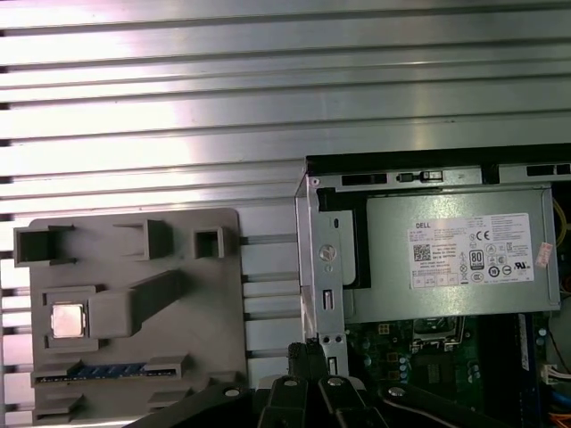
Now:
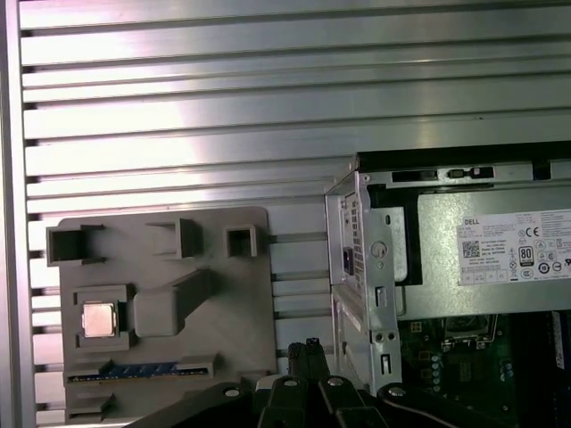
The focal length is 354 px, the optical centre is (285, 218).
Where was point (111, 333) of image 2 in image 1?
[80, 334]
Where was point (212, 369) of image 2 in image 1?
[180, 370]
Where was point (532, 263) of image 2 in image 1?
[482, 267]
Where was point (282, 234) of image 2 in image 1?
[253, 235]
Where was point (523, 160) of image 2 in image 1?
[472, 164]
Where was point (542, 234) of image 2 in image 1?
[492, 237]
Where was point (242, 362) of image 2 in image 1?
[212, 363]
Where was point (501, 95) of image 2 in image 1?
[473, 99]
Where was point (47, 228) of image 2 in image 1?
[15, 229]
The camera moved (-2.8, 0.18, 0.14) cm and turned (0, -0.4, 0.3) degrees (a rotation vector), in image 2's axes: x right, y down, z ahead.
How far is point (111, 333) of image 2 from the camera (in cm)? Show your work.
In image 1: (80, 334)
Lens distortion: small
Corrected for the turn = (80, 334) rotated by (0, 0.4, -0.3) degrees = (84, 335)
Disparity in x = 84 - 111 = -27 px
Pixels from centre = 84 - 285 = -201 px
Depth = (focal length * move right - pixels from centre * move ahead) / disparity = (354 * (-2.8) - (-201) * 0.14) / (-27) = (-991.2 - (-28.14)) / (-27) = -963.06 / (-27) = 35.7 cm
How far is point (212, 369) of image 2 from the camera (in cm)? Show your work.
In image 1: (180, 370)
Lens distortion: small
Corrected for the turn = (180, 370) rotated by (0, 0.4, -0.3) degrees = (183, 370)
Disparity in x = 183 - 212 = -29 px
Pixels from centre = 183 - 285 = -102 px
Depth = (focal length * move right - pixels from centre * move ahead) / disparity = (354 * (-2.8) - (-102) * 0.14) / (-29) = (-991.2 - (-14.28)) / (-29) = -976.92 / (-29) = 33.7 cm
